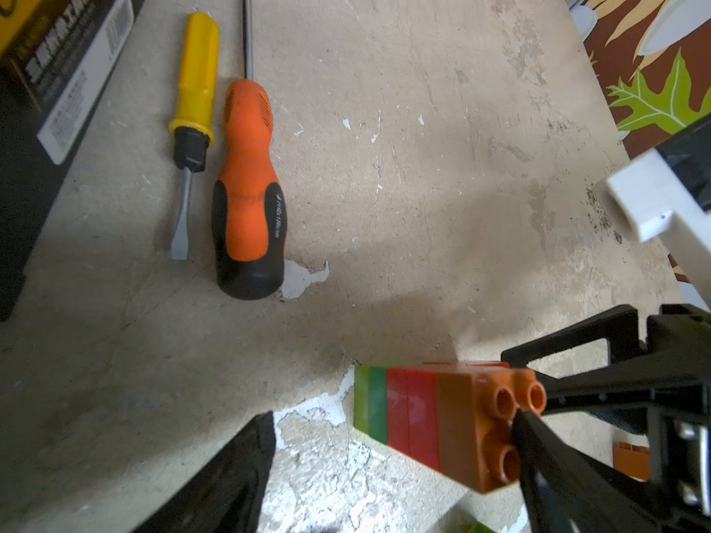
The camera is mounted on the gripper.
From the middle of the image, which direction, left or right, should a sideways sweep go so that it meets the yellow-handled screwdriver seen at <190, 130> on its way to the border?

Left.

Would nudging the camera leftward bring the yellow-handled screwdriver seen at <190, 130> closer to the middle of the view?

Yes.

